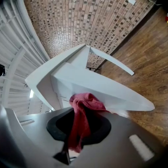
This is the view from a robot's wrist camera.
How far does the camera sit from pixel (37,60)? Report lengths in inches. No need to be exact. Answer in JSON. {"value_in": 58}
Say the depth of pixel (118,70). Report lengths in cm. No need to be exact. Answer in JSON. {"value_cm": 85}
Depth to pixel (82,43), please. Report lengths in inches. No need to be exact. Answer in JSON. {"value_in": 41}
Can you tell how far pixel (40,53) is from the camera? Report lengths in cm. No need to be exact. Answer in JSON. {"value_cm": 144}
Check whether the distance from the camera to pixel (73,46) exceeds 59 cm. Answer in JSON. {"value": true}
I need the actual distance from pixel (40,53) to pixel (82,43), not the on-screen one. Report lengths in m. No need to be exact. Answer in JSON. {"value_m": 1.88}
